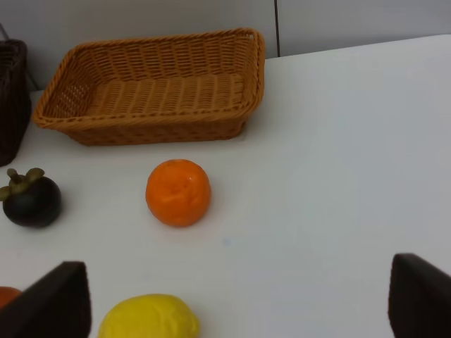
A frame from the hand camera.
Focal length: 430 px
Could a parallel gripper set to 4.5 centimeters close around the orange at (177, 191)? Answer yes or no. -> no
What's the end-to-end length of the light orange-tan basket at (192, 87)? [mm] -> 284 millimeters or so.
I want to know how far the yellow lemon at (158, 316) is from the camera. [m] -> Estimated at 0.34 meters.
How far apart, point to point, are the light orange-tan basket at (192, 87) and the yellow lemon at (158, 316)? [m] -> Estimated: 0.39 meters.
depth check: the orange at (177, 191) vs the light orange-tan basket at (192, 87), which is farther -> The light orange-tan basket is further away.
